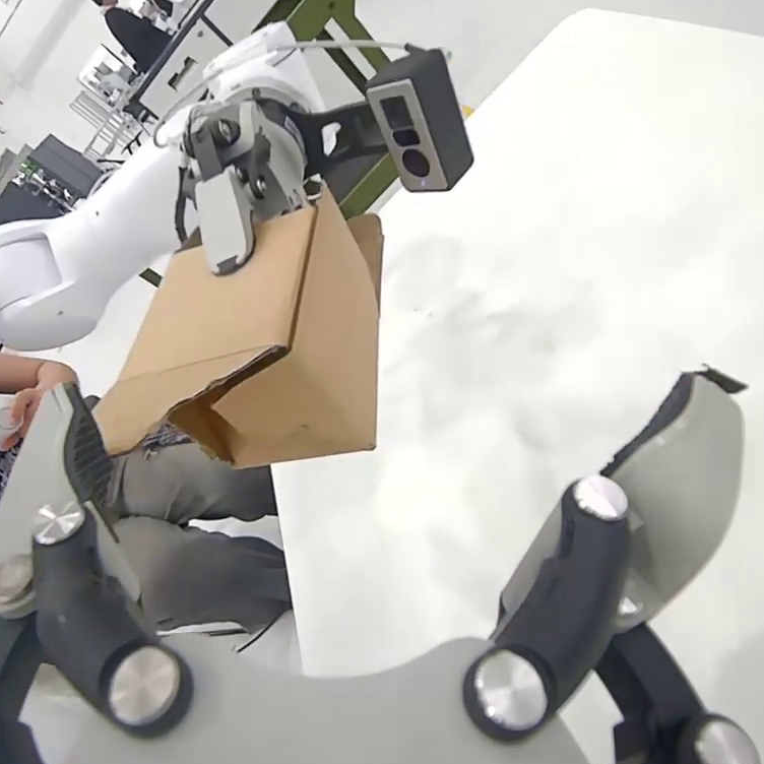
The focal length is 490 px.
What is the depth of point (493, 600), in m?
0.31
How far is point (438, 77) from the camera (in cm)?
23.8
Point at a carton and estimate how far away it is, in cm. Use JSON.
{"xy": [263, 360], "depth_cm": 17.7}
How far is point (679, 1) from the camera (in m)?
1.23
